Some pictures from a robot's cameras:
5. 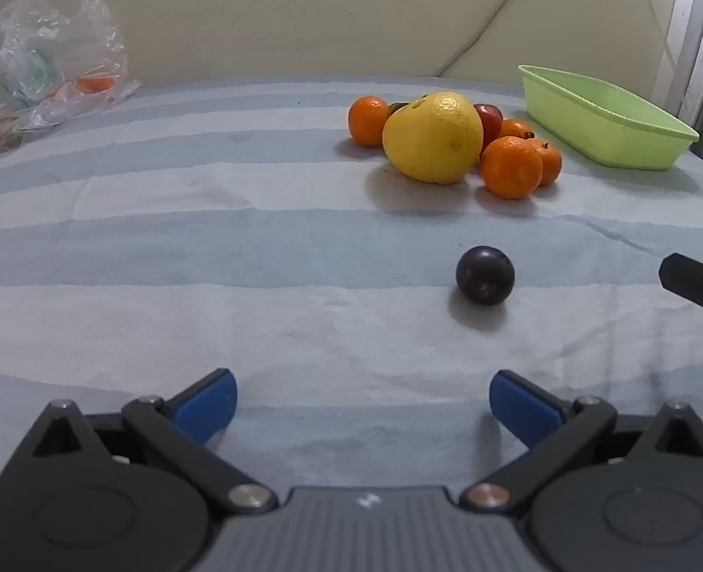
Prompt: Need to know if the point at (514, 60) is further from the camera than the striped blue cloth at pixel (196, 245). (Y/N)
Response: Y

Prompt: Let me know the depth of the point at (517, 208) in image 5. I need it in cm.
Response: 24.4cm

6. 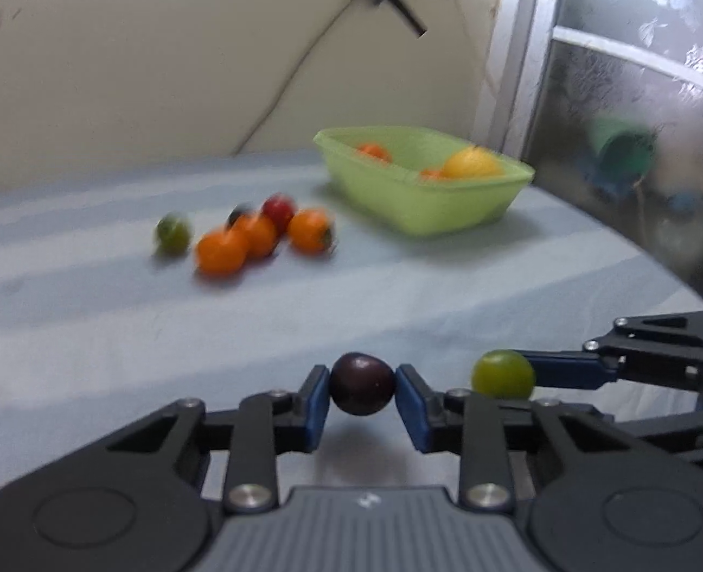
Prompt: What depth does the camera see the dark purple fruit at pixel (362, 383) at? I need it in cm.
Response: 13.9cm

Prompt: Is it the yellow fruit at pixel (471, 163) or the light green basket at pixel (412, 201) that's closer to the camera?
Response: the light green basket

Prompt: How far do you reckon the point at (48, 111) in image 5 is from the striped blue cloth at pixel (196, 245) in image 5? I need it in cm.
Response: 35.4cm

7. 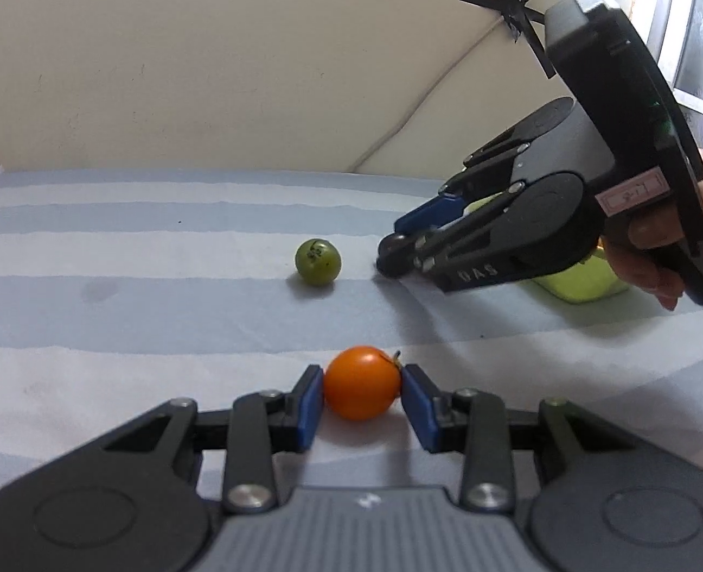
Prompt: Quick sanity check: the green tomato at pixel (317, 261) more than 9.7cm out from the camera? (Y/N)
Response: Y

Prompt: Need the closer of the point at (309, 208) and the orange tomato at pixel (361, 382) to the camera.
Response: the orange tomato at pixel (361, 382)

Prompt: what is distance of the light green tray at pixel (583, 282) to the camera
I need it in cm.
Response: 25.8cm

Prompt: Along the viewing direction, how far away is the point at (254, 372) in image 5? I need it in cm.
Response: 15.6cm

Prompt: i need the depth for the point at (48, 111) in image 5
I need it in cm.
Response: 34.2cm

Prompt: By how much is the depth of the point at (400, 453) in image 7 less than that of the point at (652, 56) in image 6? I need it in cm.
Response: 23.3cm

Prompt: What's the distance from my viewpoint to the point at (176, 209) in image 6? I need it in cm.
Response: 32.3cm

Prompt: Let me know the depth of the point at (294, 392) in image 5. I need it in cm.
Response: 15.0cm

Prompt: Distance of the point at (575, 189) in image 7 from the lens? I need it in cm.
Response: 12.4cm

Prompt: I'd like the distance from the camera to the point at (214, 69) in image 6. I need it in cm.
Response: 41.9cm

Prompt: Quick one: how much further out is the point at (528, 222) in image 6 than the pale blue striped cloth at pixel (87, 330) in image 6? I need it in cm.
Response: 19.7cm

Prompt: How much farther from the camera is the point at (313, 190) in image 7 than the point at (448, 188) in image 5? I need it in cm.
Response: 13.2cm

